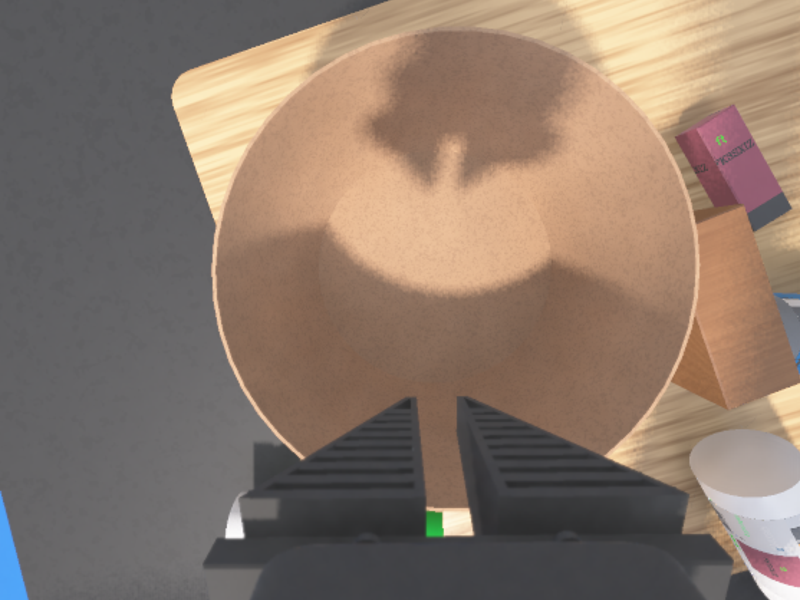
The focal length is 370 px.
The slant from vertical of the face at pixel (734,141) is 90 degrees.
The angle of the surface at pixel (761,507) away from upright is 57 degrees.
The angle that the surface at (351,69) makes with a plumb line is 1 degree.
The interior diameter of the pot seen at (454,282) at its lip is 182 mm.
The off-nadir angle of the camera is 8 degrees.
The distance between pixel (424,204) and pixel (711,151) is 167 mm.
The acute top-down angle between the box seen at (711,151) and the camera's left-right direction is 57 degrees.
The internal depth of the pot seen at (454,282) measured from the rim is 93 mm.
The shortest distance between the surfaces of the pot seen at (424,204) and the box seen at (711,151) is 85 mm.
